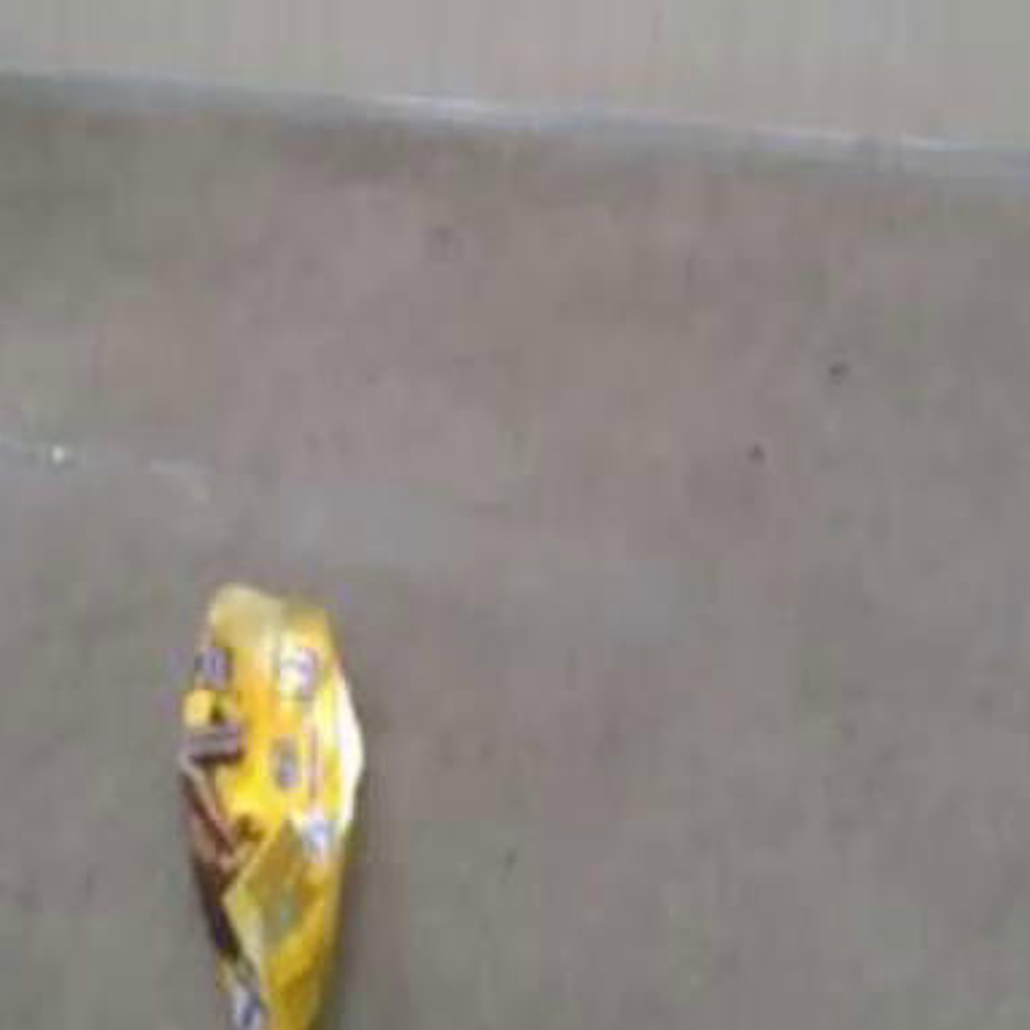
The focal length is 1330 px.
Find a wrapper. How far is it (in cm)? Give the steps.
Pixel: (270, 815)
Endpoints: (190, 838), (354, 838)
Size in pixels = 354 - 190 = 164 px
Actual size ≈ 6.8 cm
Depth = focal length · actual size / size in pixels = 1330 · 6.8 / 164 = 55.1 cm
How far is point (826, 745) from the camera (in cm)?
59.4
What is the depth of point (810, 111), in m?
1.06
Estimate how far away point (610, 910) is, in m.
0.53
